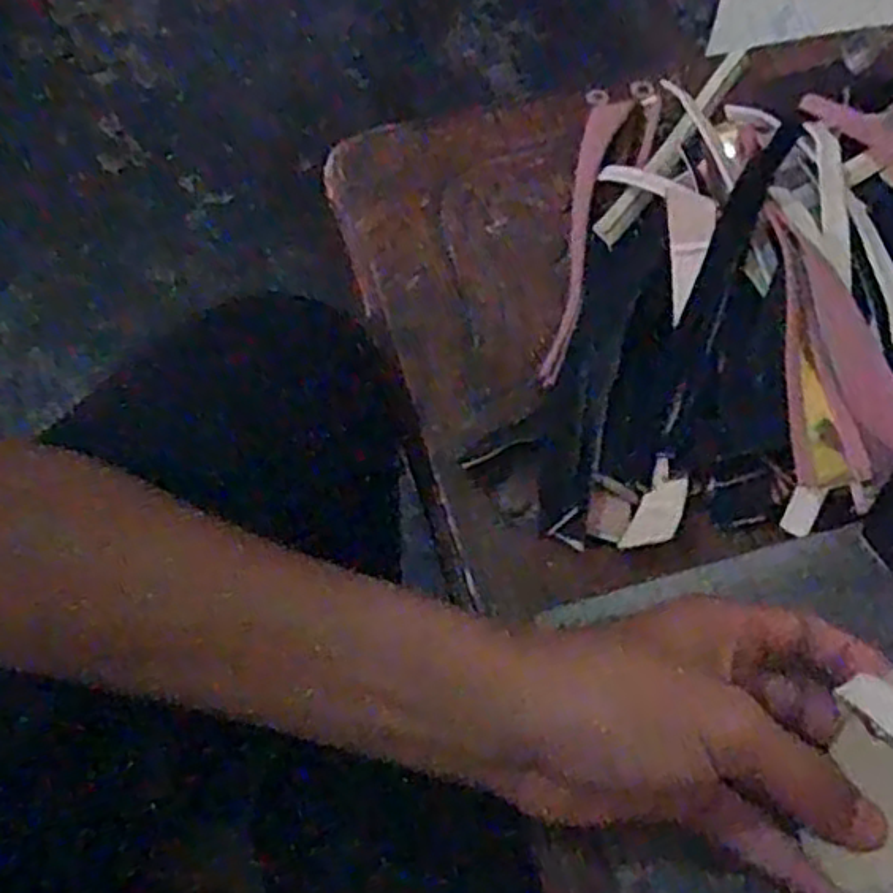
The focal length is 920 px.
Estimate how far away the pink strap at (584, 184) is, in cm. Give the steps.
Edge pixels: (602, 92), (549, 387)
Real size ≈ 15.8 cm
Apparent size = sqrt((602 - 549)^2 + (387 - 92)^2) = 300 px
Distance from the camera = focal length * real size / apparent size = 920 * 15.8 / 300 = 48.5 cm
